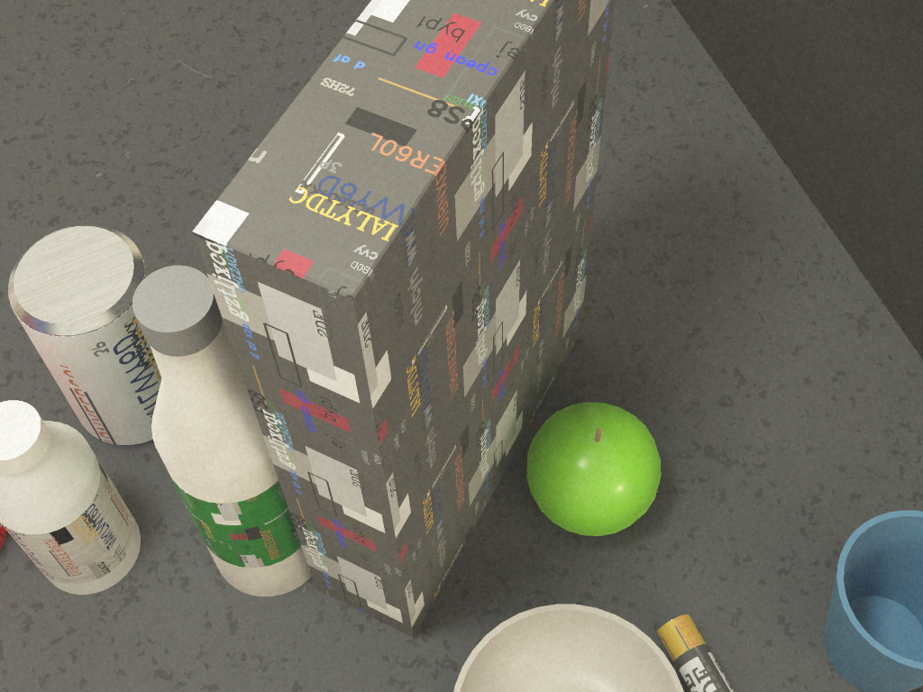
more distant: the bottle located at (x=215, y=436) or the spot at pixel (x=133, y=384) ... The spot at pixel (x=133, y=384)
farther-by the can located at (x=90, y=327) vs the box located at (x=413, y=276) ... 18.0 cm
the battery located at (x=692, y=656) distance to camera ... 59.9 cm
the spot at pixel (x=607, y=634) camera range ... 60.3 cm
